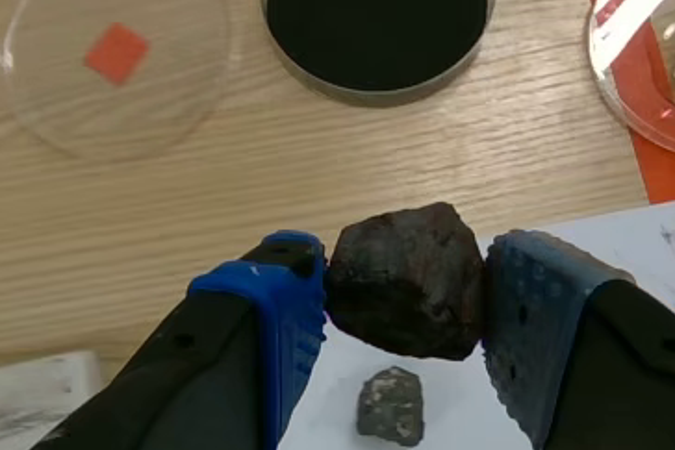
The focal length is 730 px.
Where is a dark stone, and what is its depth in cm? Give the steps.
Location: (405, 276)
Endpoints: (325, 281), (483, 281)
Span in the image = 483 - 325 = 158 px
True span ≈ 3.2 cm
Depth = focal length · true span / span in the image = 730 · 3.2 / 158 = 14.8 cm
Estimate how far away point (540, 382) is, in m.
0.129
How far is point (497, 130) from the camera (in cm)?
26.7
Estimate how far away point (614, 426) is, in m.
0.108
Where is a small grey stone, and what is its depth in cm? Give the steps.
Location: (394, 397)
Endpoints: (390, 369), (390, 441)
Span in the image = 441 - 369 = 72 px
True span ≈ 2.4 cm
Depth = focal length · true span / span in the image = 730 · 2.4 / 72 = 24.3 cm
